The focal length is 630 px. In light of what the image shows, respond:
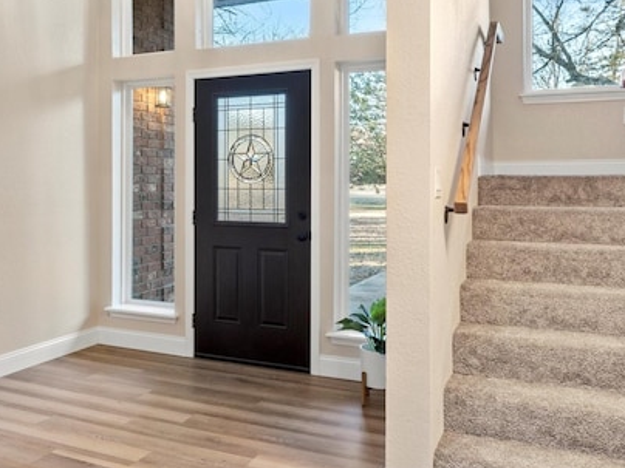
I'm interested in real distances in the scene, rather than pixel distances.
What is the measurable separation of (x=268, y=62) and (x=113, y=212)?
1.73 metres

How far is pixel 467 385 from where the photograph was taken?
2.87 m

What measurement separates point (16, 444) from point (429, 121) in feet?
8.23

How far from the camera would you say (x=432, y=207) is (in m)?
2.53

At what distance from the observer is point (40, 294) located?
14.6 ft

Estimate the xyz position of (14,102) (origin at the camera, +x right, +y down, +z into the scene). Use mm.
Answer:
(-2035, -897, 4143)

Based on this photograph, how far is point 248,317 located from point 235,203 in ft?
2.68

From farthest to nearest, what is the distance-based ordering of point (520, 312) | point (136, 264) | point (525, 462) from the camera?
1. point (136, 264)
2. point (520, 312)
3. point (525, 462)

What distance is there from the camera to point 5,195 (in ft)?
13.5

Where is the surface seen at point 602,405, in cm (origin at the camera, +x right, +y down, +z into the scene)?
(114, 68, 266)

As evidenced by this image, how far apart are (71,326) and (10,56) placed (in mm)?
2045

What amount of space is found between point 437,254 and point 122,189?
3131 millimetres

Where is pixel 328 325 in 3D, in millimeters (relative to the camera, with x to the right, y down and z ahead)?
(102, 603, 4283)

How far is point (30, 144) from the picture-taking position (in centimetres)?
428

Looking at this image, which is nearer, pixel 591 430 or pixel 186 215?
pixel 591 430

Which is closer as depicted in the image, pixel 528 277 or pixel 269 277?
pixel 528 277

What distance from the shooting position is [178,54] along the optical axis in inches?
181

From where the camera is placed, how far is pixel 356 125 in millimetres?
4258

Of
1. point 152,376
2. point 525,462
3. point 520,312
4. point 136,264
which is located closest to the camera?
point 525,462

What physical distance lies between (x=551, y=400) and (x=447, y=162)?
3.52 feet

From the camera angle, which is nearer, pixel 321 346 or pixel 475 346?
pixel 475 346

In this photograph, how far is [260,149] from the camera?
4418mm

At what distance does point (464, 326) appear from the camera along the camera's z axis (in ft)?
10.4
